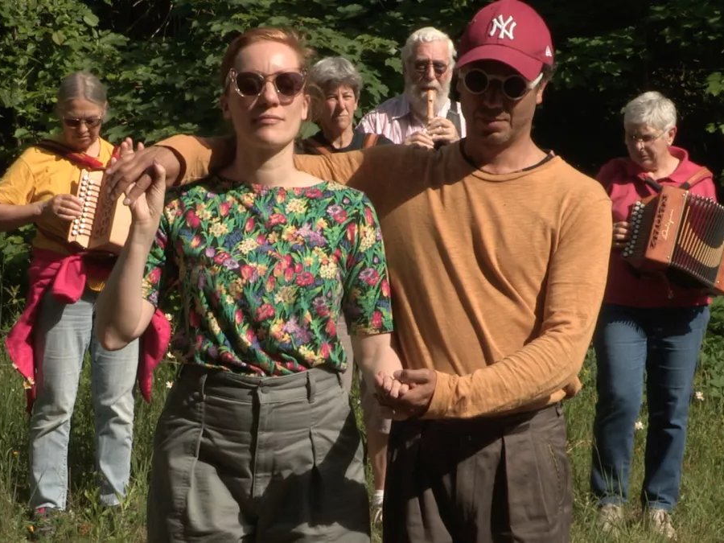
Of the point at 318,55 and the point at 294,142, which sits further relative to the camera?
the point at 318,55

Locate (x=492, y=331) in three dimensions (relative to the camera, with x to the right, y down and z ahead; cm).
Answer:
(31, 14, 296)

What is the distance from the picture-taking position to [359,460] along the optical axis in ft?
10.2

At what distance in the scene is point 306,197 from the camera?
2.99m

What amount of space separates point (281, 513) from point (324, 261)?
0.60m

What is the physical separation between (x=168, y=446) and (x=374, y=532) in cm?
250

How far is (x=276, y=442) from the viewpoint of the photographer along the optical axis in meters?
2.91

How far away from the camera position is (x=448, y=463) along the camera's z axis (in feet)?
9.93

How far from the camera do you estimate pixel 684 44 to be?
8.81 meters

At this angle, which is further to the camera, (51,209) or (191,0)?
(191,0)

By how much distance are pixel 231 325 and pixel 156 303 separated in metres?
0.20

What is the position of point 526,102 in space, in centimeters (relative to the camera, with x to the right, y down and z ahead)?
(39, -40, 298)

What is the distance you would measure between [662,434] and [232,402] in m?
3.36

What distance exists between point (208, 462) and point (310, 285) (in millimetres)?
471

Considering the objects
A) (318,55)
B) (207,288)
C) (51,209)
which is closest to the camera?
(207,288)

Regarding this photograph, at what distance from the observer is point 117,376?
5519 millimetres

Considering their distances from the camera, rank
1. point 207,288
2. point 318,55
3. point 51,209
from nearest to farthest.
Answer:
point 207,288
point 51,209
point 318,55

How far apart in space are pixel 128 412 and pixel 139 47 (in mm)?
4620

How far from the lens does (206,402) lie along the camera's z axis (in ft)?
9.54

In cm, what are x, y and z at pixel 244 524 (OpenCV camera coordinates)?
(-27, 59, 295)

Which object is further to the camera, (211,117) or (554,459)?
(211,117)

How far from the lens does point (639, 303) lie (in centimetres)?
568

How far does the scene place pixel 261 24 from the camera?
8.43 metres
